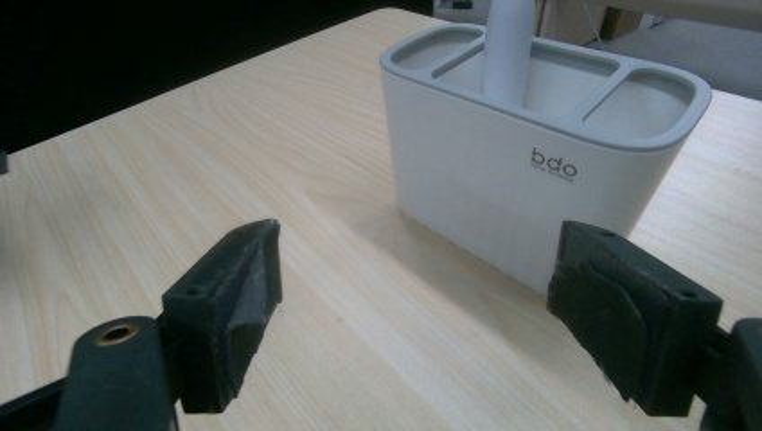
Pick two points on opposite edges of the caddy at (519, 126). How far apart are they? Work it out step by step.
Physical size ~ 15.0 cm
Edges: (387, 48), (647, 202)
Apparent size = sqrt((647 - 387)**2 + (202 - 48)**2) = 302 px
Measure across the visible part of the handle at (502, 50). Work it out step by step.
Physical size ~ 2.3 cm
Edges: (484, 48), (528, 54)
Apparent size = sqrt((528 - 484)**2 + (54 - 48)**2) = 44 px
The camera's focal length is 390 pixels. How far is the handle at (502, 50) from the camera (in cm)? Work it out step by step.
Depth = focal length * physical size / apparent size = 390 * 2.3 / 44 = 20.4 cm
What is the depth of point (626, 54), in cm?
203.2
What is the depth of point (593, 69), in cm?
20.3
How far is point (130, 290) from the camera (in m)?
0.259
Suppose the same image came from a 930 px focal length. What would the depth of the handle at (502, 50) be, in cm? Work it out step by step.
Depth = focal length * physical size / apparent size = 930 * 2.3 / 44 = 48.6 cm
